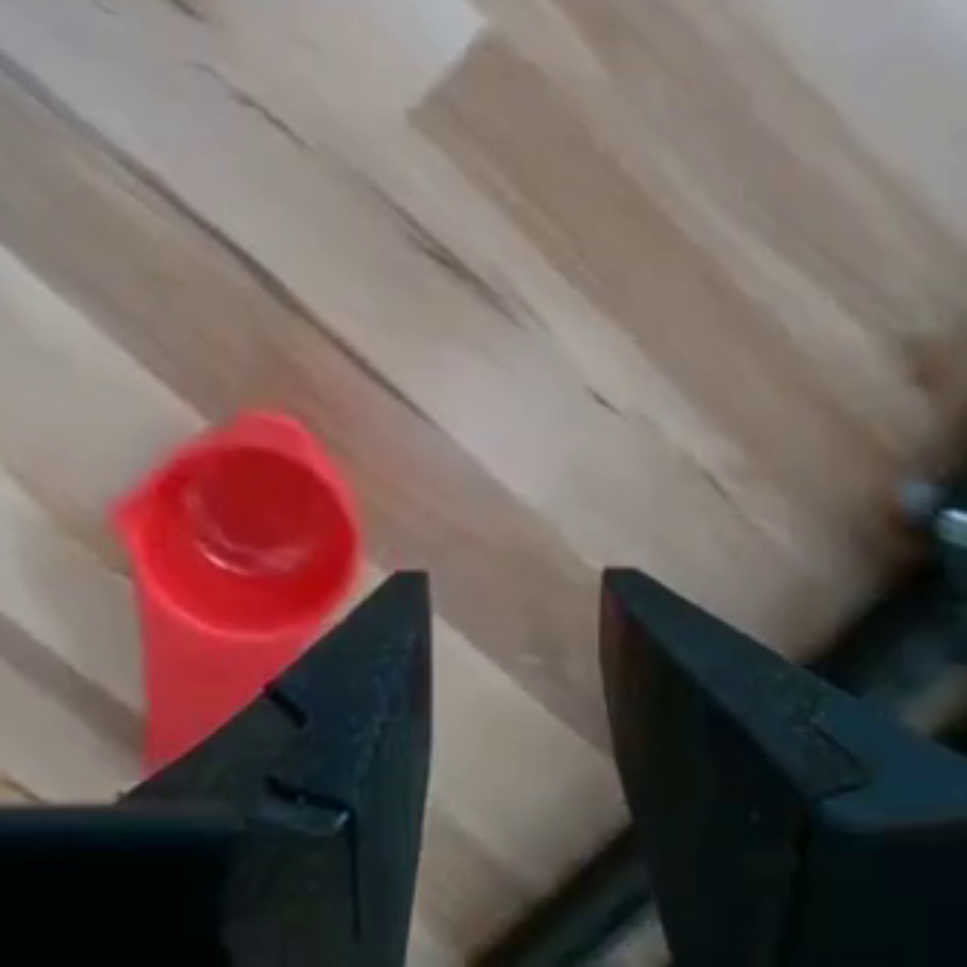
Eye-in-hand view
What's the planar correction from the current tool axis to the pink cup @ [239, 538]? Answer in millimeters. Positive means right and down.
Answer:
[-67, 62]
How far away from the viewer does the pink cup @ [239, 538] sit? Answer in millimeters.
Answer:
265
